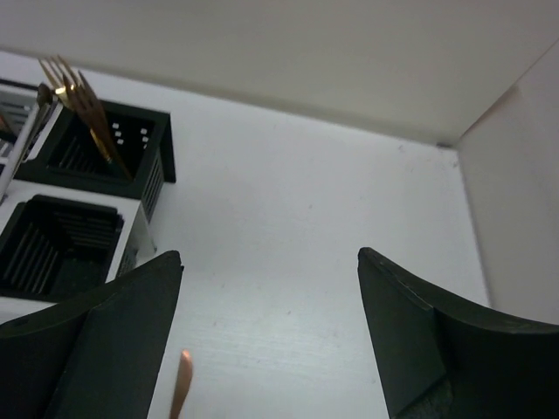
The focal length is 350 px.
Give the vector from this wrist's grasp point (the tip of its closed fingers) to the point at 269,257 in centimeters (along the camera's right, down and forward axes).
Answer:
(-1.0, 3.9, 29.2)

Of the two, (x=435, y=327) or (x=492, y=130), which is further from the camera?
(x=492, y=130)

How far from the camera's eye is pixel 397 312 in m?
0.099

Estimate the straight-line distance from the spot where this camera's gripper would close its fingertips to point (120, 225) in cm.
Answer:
18.9

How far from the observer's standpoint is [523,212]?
0.454 meters

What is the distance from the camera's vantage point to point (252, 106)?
0.559m

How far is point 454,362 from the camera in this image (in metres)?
0.067

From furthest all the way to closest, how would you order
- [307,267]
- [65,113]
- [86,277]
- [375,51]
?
[375,51] > [307,267] > [86,277] > [65,113]

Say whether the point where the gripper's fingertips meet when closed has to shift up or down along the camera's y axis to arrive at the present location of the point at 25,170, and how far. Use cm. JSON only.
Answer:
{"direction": "up", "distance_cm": 5.5}

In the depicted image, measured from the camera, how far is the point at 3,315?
243 millimetres

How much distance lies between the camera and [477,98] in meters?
0.532

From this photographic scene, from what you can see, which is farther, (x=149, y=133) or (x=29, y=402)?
(x=149, y=133)

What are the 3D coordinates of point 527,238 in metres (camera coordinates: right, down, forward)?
(0.318, 0.035, 0.441)

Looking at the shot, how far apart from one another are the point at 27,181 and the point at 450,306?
0.332 m

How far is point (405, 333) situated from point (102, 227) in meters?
0.300

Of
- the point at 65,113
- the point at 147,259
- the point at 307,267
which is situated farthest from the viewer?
the point at 307,267

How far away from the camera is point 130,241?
0.329m

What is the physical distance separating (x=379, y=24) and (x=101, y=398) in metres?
0.490

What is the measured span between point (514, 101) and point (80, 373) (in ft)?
1.993

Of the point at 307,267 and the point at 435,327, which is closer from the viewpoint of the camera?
the point at 435,327

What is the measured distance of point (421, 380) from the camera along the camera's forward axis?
0.271 ft

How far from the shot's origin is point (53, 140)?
12.23 inches

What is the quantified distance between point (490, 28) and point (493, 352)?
51.5 cm

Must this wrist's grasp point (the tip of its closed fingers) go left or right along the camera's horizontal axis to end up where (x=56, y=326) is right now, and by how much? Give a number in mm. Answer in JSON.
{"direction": "left", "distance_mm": 41}

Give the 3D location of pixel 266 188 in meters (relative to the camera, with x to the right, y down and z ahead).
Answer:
(-0.020, -0.033, 0.490)

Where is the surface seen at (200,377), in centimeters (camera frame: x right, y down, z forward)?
(-8.5, 17.4, 36.0)

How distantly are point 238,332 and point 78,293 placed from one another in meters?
0.173
